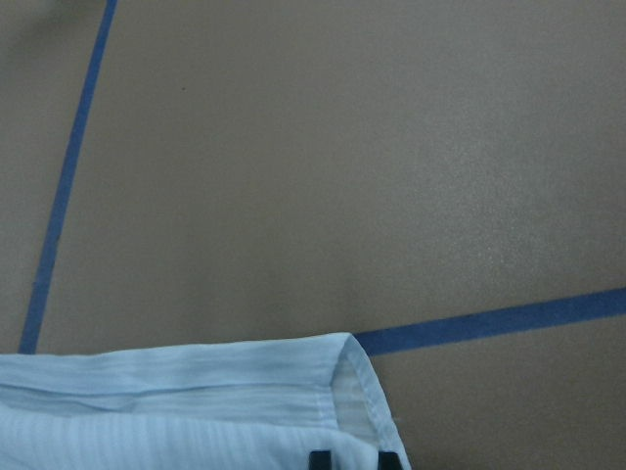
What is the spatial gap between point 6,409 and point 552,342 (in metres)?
0.230

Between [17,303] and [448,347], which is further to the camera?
[17,303]

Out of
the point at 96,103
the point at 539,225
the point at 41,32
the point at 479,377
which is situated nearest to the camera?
the point at 479,377

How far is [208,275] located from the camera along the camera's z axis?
8.56 inches

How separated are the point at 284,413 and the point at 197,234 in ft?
0.335

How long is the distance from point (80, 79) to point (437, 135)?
26.1cm

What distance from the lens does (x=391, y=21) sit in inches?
11.03

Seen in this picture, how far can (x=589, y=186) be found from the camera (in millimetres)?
195

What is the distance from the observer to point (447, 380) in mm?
169

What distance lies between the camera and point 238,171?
24.7 cm

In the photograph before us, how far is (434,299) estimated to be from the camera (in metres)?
0.185

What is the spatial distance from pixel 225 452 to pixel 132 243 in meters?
0.122

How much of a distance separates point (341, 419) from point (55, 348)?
14.4 centimetres

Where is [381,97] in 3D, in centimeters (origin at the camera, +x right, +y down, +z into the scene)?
(3.7, -7.5, 25.0)

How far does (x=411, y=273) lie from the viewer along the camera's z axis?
19.4 cm

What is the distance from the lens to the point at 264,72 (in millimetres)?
284

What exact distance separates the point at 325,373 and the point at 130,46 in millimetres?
287

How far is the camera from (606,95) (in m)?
0.216

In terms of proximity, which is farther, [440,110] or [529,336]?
[440,110]

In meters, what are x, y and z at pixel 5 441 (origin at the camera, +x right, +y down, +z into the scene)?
(-0.129, 0.086, 0.187)

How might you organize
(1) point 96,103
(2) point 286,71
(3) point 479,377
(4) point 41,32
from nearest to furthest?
(3) point 479,377 → (2) point 286,71 → (1) point 96,103 → (4) point 41,32

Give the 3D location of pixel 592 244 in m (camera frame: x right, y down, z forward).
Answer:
(0.112, 0.004, 0.182)

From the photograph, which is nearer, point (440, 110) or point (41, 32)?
point (440, 110)
